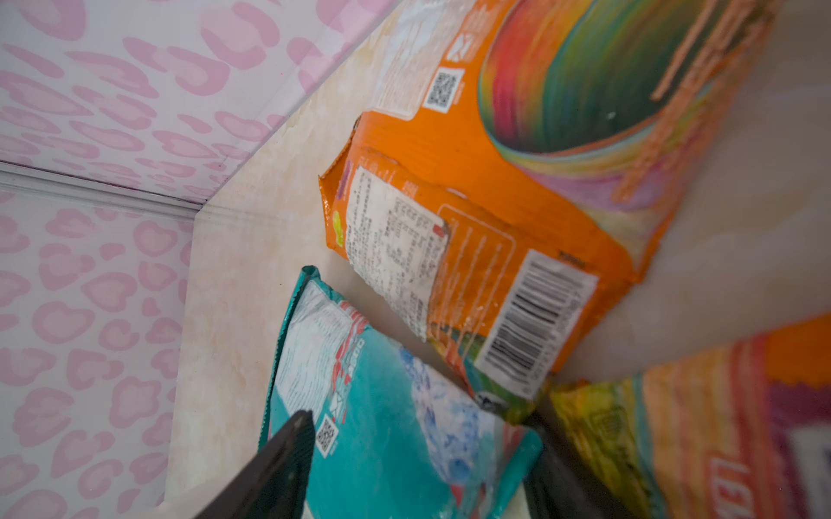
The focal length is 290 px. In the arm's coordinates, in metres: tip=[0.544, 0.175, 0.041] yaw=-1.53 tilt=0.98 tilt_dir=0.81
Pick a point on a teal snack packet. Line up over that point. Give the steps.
Teal snack packet: pixel (413, 455)
Going straight down, the gripper lands at: (409, 427)
Error right in the picture ≈ 0.004 m
Error up in the picture ≈ -0.006 m
Picture right, in the arm's axes = (cos(yaw), sin(yaw)) = (cos(-1.53), sin(-1.53)) = (0.041, -0.999)
Picture up, in the arm's axes = (-sin(yaw), cos(yaw)) = (0.999, 0.041)
Move = error right * picture right + error up * picture up = 0.004 * (0.041, -0.999) + (-0.006) * (0.999, 0.041) = (-0.006, -0.004) m
Target = tip + move = (0.544, 0.175) + (-0.006, -0.004) = (0.538, 0.171) m
Distance to move = sqrt((-0.006)^2 + (-0.004)^2) = 0.007 m
Already lined up (within 0.02 m)? 0.007 < 0.02, so yes
